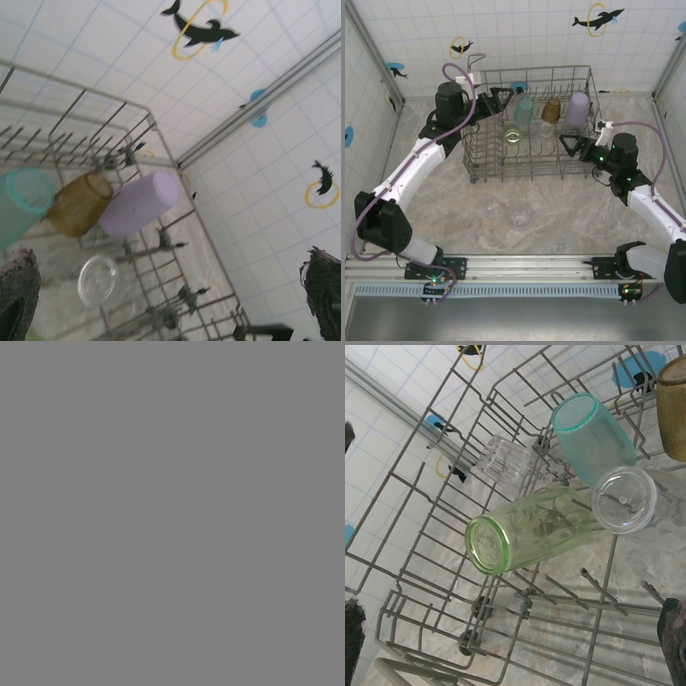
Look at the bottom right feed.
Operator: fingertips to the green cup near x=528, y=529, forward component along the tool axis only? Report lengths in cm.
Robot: Roughly 19.0 cm.
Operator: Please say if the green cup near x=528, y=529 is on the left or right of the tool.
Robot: I'd say right.
